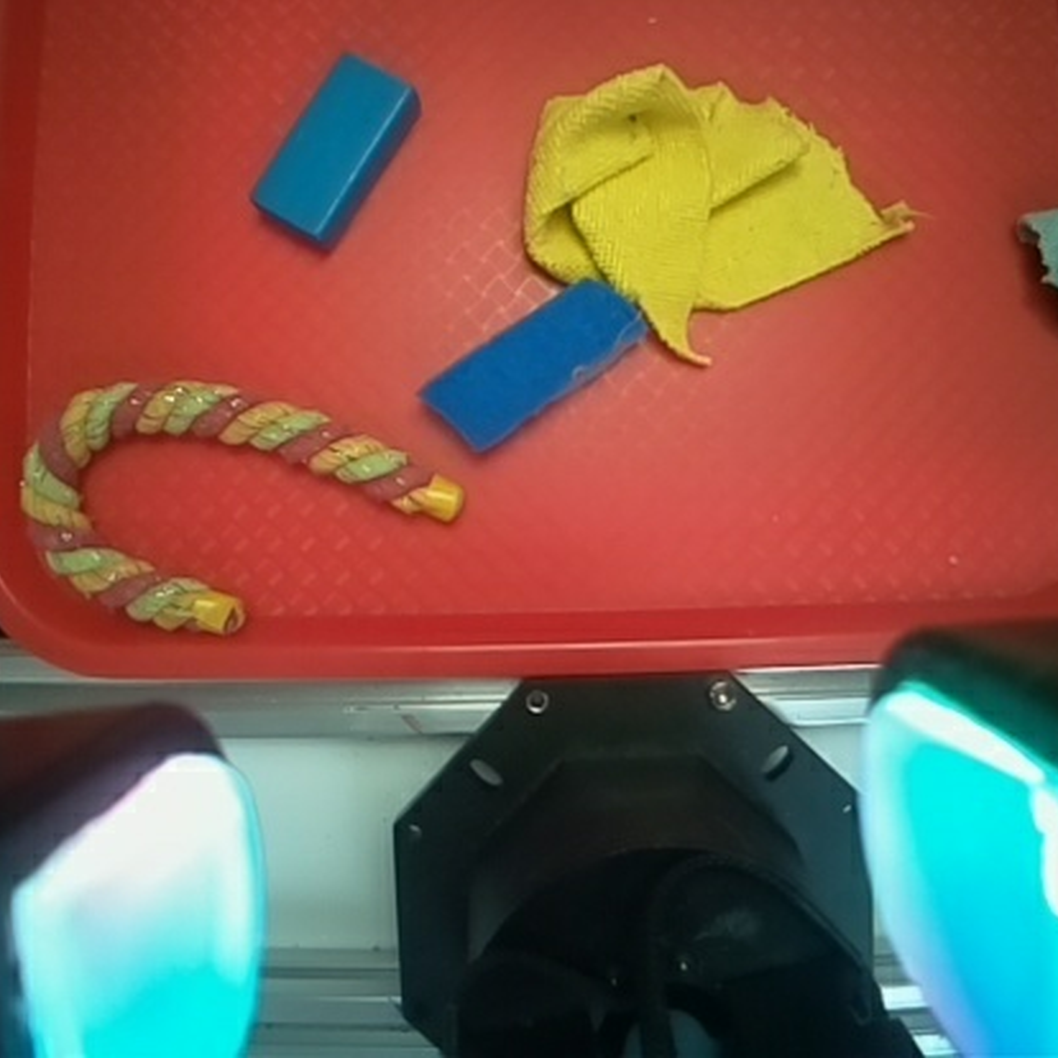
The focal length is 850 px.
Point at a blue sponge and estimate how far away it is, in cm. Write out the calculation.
Location: (532, 366)
Opposite edges: (448, 424), (624, 301)
Apparent size = sqrt((624 - 448)^2 + (424 - 301)^2) = 215 px
Physical size: about 6.8 cm
Depth = focal length * physical size / apparent size = 850 * 6.8 / 215 = 26.9 cm
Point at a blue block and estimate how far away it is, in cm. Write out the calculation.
Location: (338, 144)
Opposite edges: (287, 227), (388, 73)
Apparent size = sqrt((388 - 287)^2 + (227 - 73)^2) = 184 px
Physical size: about 6.2 cm
Depth = focal length * physical size / apparent size = 850 * 6.2 / 184 = 28.6 cm
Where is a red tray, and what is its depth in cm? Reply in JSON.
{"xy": [913, 525], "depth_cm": 28.7}
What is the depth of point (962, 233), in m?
0.294
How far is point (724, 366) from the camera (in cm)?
28.8
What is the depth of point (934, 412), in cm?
28.9
